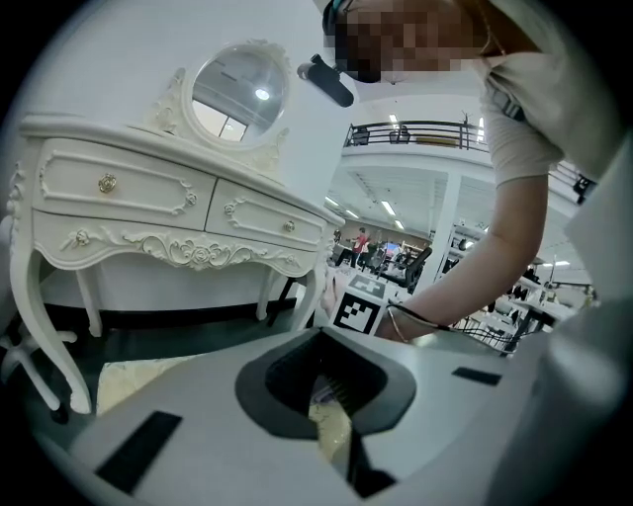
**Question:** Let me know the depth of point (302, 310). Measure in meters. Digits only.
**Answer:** 0.67

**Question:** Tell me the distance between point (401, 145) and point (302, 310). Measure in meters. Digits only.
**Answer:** 3.20

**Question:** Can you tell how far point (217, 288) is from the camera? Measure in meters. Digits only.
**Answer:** 0.72

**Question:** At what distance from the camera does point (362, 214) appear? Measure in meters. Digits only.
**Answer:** 5.50

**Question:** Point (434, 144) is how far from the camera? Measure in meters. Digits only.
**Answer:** 2.02

